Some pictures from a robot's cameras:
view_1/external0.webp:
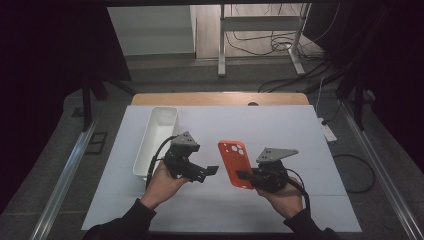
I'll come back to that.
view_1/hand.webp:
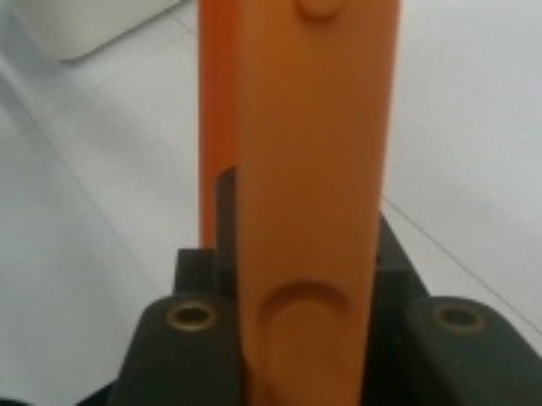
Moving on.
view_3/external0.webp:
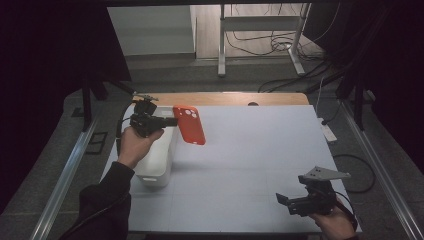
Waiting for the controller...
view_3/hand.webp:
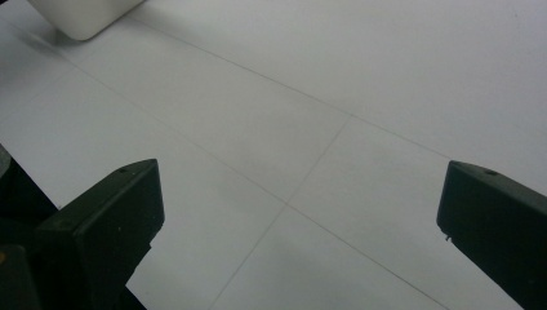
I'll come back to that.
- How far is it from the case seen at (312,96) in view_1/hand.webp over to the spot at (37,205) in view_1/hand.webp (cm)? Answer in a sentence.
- The actual distance between the case seen at (312,96) in view_1/hand.webp and the spot at (37,205) in view_1/hand.webp is close to 24 cm.
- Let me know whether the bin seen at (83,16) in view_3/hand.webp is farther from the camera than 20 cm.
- yes
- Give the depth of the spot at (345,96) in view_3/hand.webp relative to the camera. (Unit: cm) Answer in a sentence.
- The distance from the camera to the spot at (345,96) in view_3/hand.webp is 24 cm.
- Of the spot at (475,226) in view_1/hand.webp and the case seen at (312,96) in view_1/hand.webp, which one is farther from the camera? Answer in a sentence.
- Between the spot at (475,226) in view_1/hand.webp and the case seen at (312,96) in view_1/hand.webp, the one that lies farther from the camera is the spot at (475,226) in view_1/hand.webp.
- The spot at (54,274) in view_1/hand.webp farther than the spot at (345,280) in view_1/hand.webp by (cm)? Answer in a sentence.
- From the camera, the spot at (54,274) in view_1/hand.webp is more distant than the spot at (345,280) in view_1/hand.webp by 19 cm.
